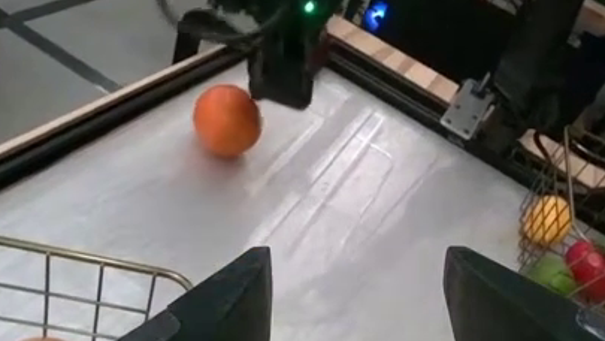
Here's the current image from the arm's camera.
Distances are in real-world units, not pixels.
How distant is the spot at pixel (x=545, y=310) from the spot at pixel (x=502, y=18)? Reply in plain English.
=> Around 73.1 inches, point to point.
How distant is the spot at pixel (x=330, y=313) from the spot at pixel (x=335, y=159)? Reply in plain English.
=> Around 8.5 inches, point to point.
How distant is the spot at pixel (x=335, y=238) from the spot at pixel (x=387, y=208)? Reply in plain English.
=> Around 3.6 inches, point to point.
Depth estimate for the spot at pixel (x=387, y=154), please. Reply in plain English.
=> It's 24.9 inches away.
